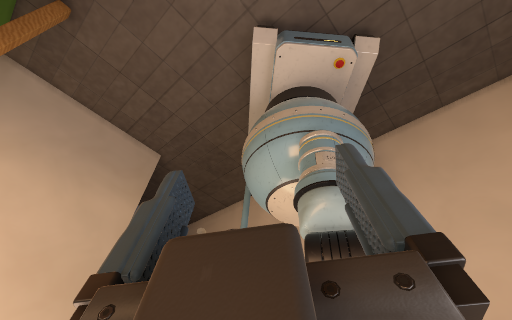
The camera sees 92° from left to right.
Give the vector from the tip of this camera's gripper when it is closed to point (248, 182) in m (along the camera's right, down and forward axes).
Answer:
(-0.032, 0.078, 0.802)

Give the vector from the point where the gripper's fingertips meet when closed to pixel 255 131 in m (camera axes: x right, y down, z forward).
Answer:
(-0.005, -0.117, 0.766)

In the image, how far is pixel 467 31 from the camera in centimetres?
109.0

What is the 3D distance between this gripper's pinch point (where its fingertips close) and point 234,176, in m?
1.80

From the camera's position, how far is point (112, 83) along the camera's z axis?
1.41 metres

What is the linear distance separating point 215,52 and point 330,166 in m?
0.90

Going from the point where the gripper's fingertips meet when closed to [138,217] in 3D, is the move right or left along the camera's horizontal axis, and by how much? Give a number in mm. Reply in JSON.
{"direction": "left", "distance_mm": 60}

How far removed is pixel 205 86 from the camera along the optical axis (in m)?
1.38

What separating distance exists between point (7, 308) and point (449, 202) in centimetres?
187.4

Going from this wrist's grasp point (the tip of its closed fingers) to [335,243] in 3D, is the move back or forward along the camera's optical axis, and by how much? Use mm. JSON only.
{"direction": "forward", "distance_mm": 367}

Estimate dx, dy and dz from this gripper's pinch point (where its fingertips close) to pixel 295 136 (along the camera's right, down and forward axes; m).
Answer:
(0.127, -0.087, 0.649)

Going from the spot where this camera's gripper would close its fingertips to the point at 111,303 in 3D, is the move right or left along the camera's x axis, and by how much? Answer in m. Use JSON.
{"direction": "left", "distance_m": 0.044}

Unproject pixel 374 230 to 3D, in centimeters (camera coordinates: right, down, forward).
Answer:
(4.8, 2.8, 9.9)

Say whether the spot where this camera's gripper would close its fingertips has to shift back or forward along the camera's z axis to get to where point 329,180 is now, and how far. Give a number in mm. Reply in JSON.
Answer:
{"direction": "forward", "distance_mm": 447}

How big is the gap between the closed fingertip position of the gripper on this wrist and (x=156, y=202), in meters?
0.06

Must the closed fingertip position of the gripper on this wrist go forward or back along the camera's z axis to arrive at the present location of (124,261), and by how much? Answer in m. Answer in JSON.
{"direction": "back", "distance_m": 0.062}

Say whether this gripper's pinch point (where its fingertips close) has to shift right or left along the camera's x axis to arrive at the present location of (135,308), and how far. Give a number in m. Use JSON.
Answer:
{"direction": "left", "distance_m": 0.036}

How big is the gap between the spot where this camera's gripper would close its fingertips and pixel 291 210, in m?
0.73

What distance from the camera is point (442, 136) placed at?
1278 mm

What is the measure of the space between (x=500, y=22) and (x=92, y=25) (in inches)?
72.56
